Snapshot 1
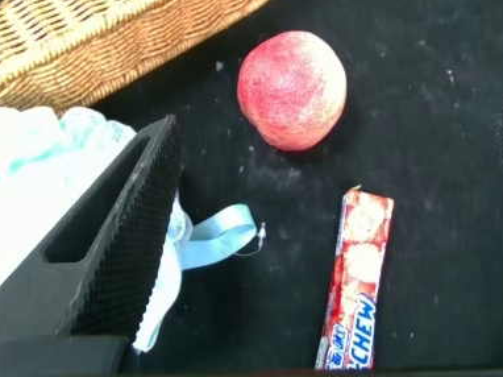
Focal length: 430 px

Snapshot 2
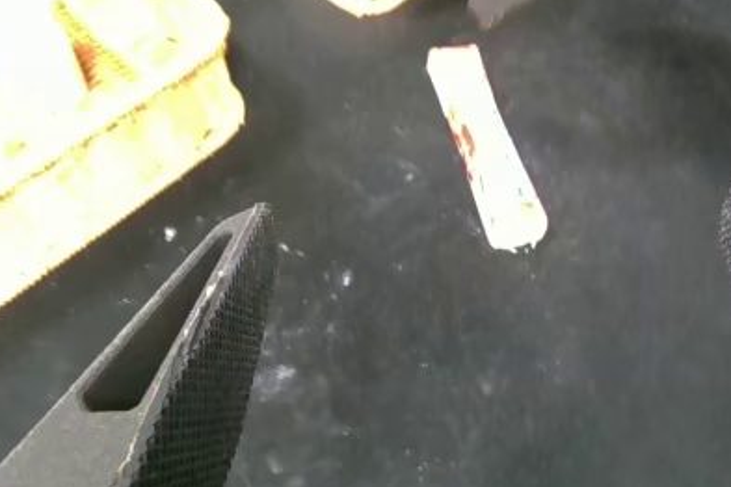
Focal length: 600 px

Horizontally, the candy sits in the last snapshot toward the right.
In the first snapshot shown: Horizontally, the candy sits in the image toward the right.
